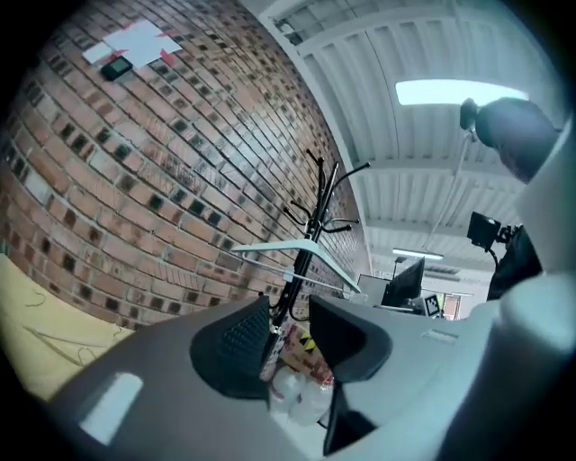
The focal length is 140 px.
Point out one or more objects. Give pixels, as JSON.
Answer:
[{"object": "hanger", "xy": [308, 245]}]

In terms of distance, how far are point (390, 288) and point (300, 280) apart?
1.66m

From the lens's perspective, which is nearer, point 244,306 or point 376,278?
point 244,306

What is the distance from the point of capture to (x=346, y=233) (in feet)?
5.34

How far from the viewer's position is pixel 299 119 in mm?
759

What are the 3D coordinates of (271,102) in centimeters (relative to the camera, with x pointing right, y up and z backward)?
(-9.0, 68.1, -57.6)

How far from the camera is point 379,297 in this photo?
1982 mm

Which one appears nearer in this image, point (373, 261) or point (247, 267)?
point (247, 267)

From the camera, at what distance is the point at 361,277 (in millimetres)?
2359

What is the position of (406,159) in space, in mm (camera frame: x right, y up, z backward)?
(1518, 879, -1309)

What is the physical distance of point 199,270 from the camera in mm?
431

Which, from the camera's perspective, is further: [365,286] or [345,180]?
[365,286]

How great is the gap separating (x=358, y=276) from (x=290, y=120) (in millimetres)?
3051

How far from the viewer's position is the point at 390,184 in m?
1.82

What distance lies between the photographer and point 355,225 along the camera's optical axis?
1.98m

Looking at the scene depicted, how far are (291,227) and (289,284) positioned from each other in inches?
16.36

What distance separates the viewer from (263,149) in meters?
0.59

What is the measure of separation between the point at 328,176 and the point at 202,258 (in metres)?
1.09
